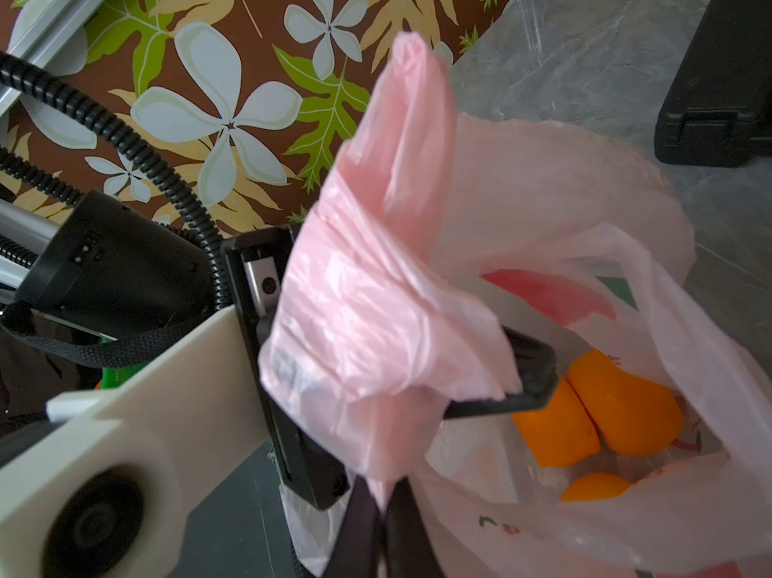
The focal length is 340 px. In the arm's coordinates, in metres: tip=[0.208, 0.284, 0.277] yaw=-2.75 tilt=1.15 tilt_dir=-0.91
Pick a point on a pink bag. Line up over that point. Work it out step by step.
Pink bag: at (348, 356)
Spot straight below the gripper: (539, 512)
Error right in the image ≈ 0.013 m (measured in the arm's xy plane; from this camera angle, the point appears left of the landing spot)
Error up in the image ≈ 0.015 m
Image right, in the arm's axes = (cos(yaw), sin(yaw)) = (cos(-2.75), sin(-2.75)) = (-0.924, -0.382)
Image up, in the arm's axes = (-sin(yaw), cos(yaw)) = (0.382, -0.924)
Move = error right * image right + error up * image up = 0.013 * (-0.924, -0.382) + 0.015 * (0.382, -0.924) = (-0.006, -0.019) m
Target = tip + move = (0.208, 0.284) + (-0.006, -0.019) = (0.202, 0.265) m
Length of the move = sqrt((-0.006)^2 + (-0.019)^2) = 0.01992 m
Lined up before the move (within 0.02 m)? 0.01992 < 0.02, so yes
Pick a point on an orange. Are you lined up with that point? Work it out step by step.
Orange: at (558, 431)
Spot straight below the gripper: (539, 512)
Error right in the image ≈ 0.034 m
Error up in the image ≈ 0.045 m
Image right, in the arm's axes = (cos(yaw), sin(yaw)) = (cos(-2.75), sin(-2.75)) = (-0.924, -0.382)
Image up, in the arm's axes = (-sin(yaw), cos(yaw)) = (0.382, -0.924)
Move = error right * image right + error up * image up = 0.034 * (-0.924, -0.382) + 0.045 * (0.382, -0.924) = (-0.014, -0.055) m
Target = tip + move = (0.208, 0.284) + (-0.014, -0.055) = (0.194, 0.229) m
Length of the move = sqrt((-0.014)^2 + (-0.055)^2) = 0.057 m
Lined up (within 0.02 m)? 0.057 >= 0.02, so no
